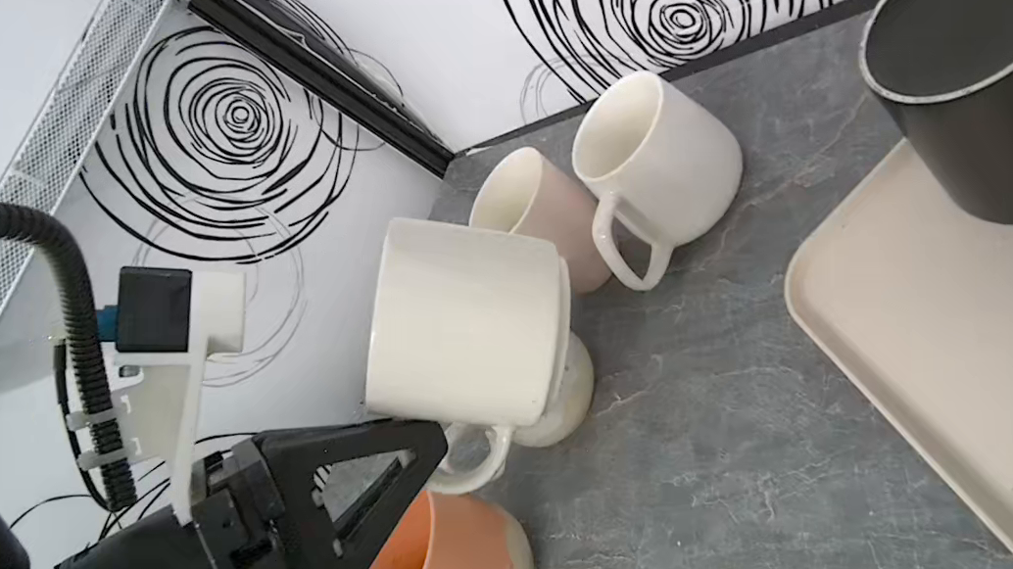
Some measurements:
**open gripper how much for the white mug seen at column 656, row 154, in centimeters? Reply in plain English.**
The physical width of the white mug seen at column 656, row 154 comes out to 11.4cm.

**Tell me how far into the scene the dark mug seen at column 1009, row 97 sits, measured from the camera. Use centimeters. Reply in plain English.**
The dark mug seen at column 1009, row 97 appears at a camera distance of 24.8cm.

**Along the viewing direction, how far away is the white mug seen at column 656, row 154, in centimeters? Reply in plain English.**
From the lens, the white mug seen at column 656, row 154 is about 41.4cm away.

